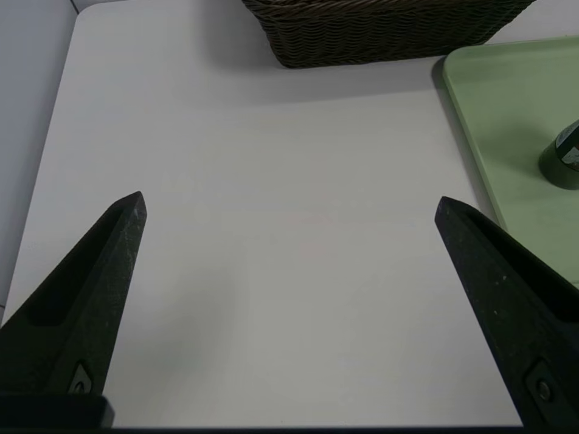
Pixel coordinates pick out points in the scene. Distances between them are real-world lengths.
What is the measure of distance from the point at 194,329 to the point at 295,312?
8.0 cm

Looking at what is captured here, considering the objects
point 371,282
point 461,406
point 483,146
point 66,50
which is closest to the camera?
point 461,406

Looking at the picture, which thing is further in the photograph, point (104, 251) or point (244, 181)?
point (244, 181)

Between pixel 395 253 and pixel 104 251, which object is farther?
pixel 395 253

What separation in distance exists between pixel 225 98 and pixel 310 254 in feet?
0.659

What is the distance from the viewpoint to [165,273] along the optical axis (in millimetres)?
327

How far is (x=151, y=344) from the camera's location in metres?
0.299

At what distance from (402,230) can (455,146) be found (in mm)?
107

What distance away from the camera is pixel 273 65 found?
0.442 m

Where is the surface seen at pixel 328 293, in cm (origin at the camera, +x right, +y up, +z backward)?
(3.0, -6.2, -31.8)

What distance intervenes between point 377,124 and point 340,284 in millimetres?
173

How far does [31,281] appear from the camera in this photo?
32.3cm

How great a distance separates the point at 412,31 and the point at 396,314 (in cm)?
27.6

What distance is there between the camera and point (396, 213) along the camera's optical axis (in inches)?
13.85

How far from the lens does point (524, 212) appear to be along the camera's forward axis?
349mm

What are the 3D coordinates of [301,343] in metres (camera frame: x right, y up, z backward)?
(0.009, -0.097, -0.300)

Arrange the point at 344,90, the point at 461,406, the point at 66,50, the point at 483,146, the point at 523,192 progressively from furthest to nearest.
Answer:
1. the point at 66,50
2. the point at 344,90
3. the point at 483,146
4. the point at 523,192
5. the point at 461,406

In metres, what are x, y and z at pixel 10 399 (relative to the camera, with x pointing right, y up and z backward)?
(-0.042, -0.028, -0.056)

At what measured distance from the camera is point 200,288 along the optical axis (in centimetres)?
32.0

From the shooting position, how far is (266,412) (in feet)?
0.909

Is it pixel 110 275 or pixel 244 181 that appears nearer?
pixel 110 275

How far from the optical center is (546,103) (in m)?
0.406
